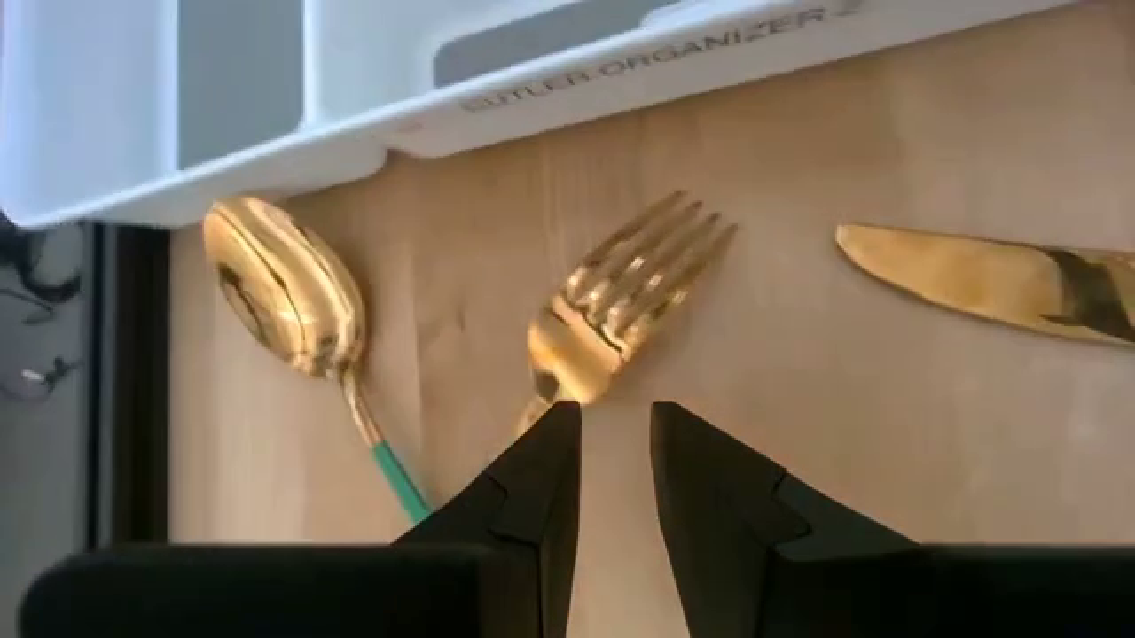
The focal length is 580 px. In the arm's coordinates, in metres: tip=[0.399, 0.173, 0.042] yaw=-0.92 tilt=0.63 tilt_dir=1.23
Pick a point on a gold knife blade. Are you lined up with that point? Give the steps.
Gold knife blade: at (1011, 286)
Spot straight below the gripper: (675, 423)
Offset right in the image ≈ 0.077 m
Offset up in the image ≈ 0.030 m
Image right, in the arm's axes = (cos(yaw), sin(yaw)) = (cos(-0.92), sin(-0.92)) = (0.606, -0.796)
Image up, in the arm's axes = (-sin(yaw), cos(yaw)) = (0.796, 0.606)
Move = offset right * image right + offset up * image up = 0.077 * (0.606, -0.796) + 0.030 * (0.796, 0.606) = (0.071, -0.043) m
New position = tip + move = (0.399, 0.173) + (0.071, -0.043) = (0.470, 0.130) m
Length of the move = sqrt(0.071^2 + (-0.043)^2) = 0.083 m
Lined up (within 0.02 m)? 0.083 >= 0.02, so no
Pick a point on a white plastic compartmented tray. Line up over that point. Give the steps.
White plastic compartmented tray: at (357, 89)
Spot straight below the gripper: (675, 423)
Offset right in the image ≈ -0.074 m
Offset up in the image ≈ 0.088 m
Image right, in the arm's axes = (cos(yaw), sin(yaw)) = (cos(-0.92), sin(-0.92)) = (0.606, -0.796)
Image up, in the arm's axes = (-sin(yaw), cos(yaw)) = (0.796, 0.606)
Move = offset right * image right + offset up * image up = -0.074 * (0.606, -0.796) + 0.088 * (0.796, 0.606) = (0.025, 0.112) m
New position = tip + move = (0.399, 0.173) + (0.025, 0.112) = (0.424, 0.285) m
Length of the move = sqrt(0.025^2 + 0.112^2) = 0.115 m
Lined up before the move (within 0.02 m)? 0.115 >= 0.02, so no
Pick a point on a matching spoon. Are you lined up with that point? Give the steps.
Matching spoon: at (286, 302)
Spot straight below the gripper: (675, 423)
Offset right in the image ≈ -0.113 m
Offset up in the image ≈ 0.036 m
Image right, in the arm's axes = (cos(yaw), sin(yaw)) = (cos(-0.92), sin(-0.92)) = (0.606, -0.796)
Image up, in the arm's axes = (-sin(yaw), cos(yaw)) = (0.796, 0.606)
Move = offset right * image right + offset up * image up = -0.113 * (0.606, -0.796) + 0.036 * (0.796, 0.606) = (-0.040, 0.112) m
New position = tip + move = (0.399, 0.173) + (-0.040, 0.112) = (0.359, 0.285) m
Length of the move = sqrt((-0.040)^2 + 0.112^2) = 0.119 m
Lined up (within 0.02 m)? 0.119 >= 0.02, so no
